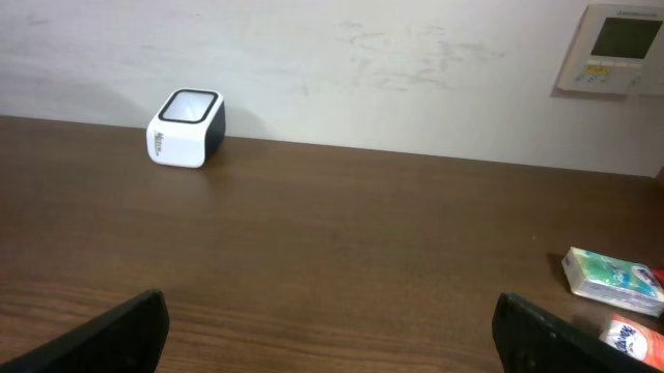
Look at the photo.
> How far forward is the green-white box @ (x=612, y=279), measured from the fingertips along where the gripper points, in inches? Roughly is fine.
7
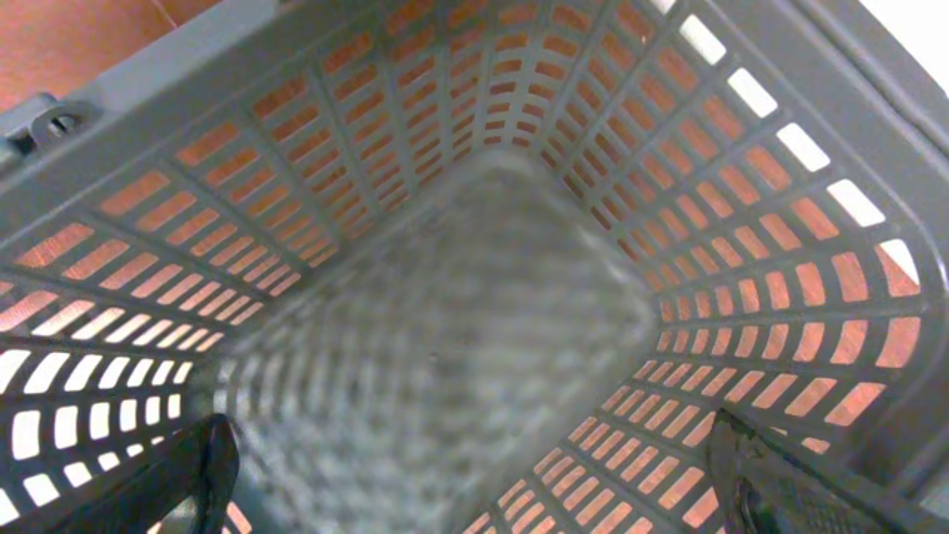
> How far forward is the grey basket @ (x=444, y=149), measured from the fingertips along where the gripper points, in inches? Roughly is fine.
12
